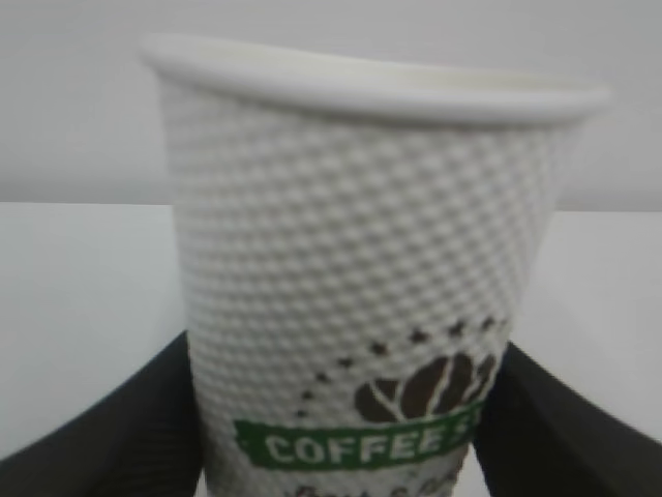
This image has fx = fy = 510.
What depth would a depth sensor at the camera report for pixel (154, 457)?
7.7 cm
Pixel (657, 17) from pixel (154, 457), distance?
34.7 cm
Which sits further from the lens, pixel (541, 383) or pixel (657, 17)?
pixel (657, 17)
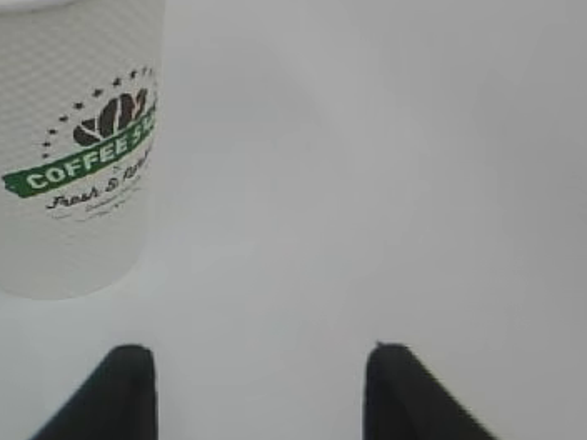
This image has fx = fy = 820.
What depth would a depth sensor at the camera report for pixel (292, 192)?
30.6 cm
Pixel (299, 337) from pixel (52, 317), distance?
7.9 cm
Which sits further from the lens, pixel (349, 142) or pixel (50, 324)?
pixel (349, 142)
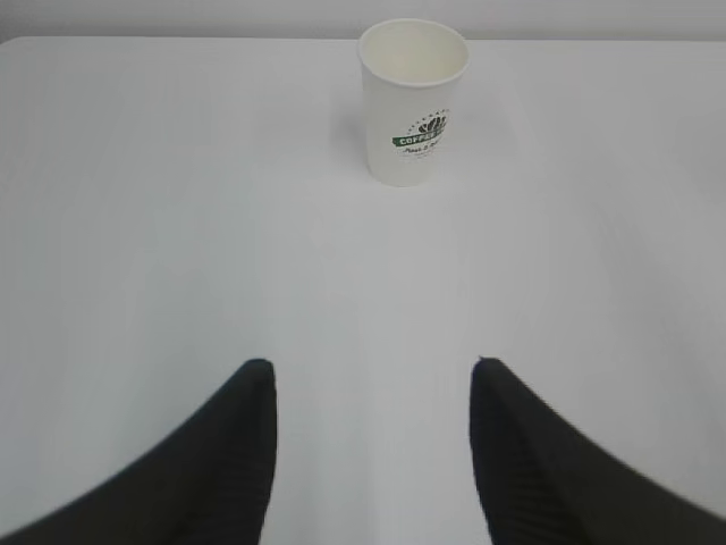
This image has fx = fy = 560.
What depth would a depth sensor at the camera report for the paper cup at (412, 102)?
36.8 cm
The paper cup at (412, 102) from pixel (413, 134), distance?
3.0 cm
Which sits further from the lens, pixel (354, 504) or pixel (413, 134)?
pixel (413, 134)
